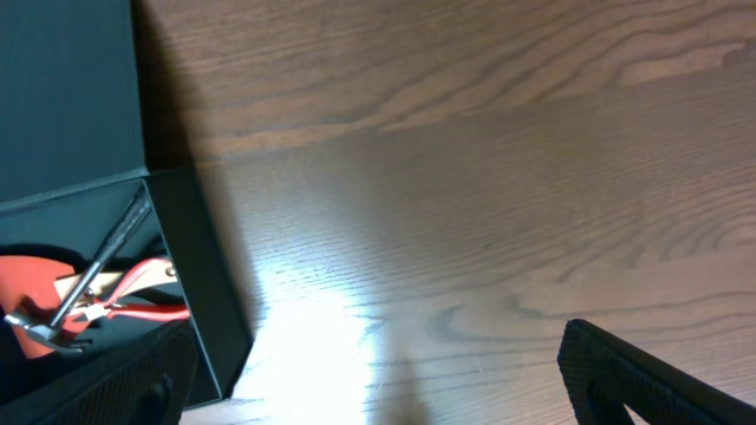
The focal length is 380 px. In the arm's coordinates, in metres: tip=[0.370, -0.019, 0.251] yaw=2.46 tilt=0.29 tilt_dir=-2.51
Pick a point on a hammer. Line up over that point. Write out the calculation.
Hammer: pixel (45, 332)
Where the gripper would land: (353, 206)
Offset right in the image ≈ -0.268 m
Offset up in the image ≈ -0.108 m
Image right, in the arm's axes = (cos(yaw), sin(yaw)) = (cos(2.46), sin(2.46)) = (-0.777, 0.630)
Image up, in the arm's axes = (-sin(yaw), cos(yaw)) = (-0.630, -0.777)
Move = offset right × image right + offset up × image up = -0.268 × (-0.777, 0.630) + (-0.108) × (-0.630, -0.777) = (0.276, -0.085) m
Goal = tip + move = (0.370, -0.019) + (0.276, -0.085) = (0.646, -0.104) m
Length of the move = √(0.276² + (-0.085)²) = 0.289 m
Lined up to begin with (within 0.02 m)? 0.289 ≥ 0.02, so no
